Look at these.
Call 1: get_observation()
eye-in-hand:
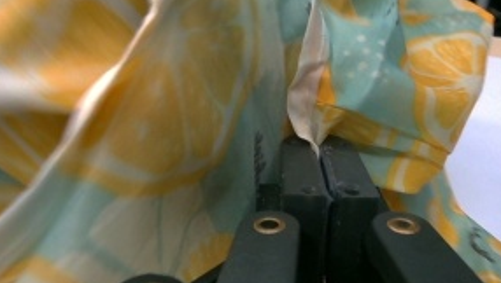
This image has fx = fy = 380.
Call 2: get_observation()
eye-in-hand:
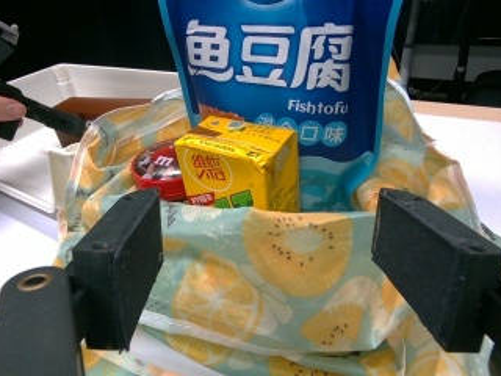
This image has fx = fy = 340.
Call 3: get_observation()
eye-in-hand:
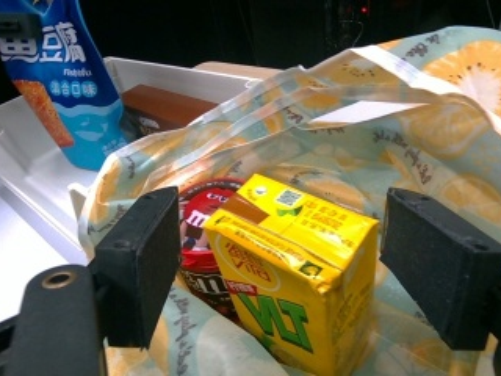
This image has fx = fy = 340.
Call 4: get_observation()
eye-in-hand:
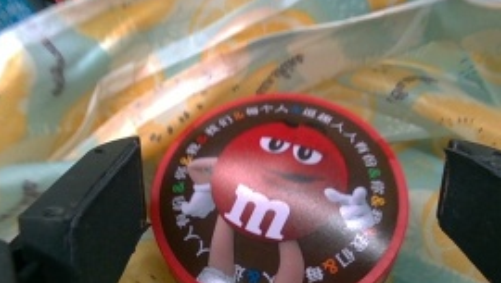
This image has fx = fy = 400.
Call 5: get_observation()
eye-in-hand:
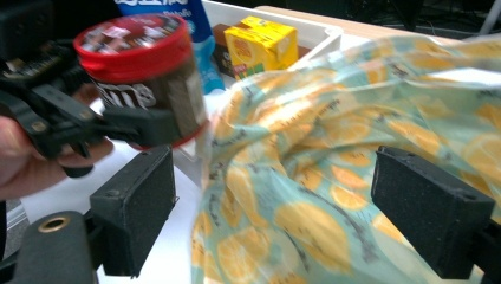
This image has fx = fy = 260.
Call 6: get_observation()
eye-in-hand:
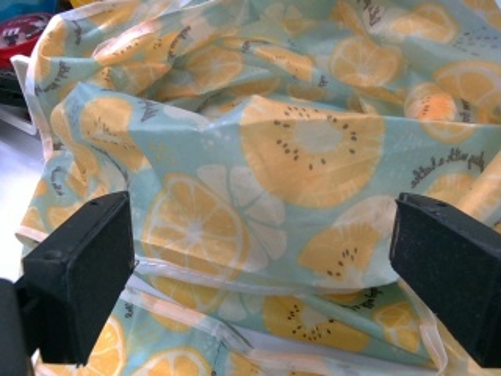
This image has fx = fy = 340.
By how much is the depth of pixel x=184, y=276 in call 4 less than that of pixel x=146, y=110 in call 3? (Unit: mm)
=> 288 millimeters.
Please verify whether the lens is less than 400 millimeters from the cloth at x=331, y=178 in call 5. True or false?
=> True.
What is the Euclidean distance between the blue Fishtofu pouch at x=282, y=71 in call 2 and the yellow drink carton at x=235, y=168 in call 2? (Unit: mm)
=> 69 millimeters.
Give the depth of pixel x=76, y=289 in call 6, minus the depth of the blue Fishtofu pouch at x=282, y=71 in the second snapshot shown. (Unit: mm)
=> -142 millimeters.
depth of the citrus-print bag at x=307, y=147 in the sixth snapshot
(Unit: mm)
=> 105 millimeters.
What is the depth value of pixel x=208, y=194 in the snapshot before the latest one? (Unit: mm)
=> 239 millimeters.
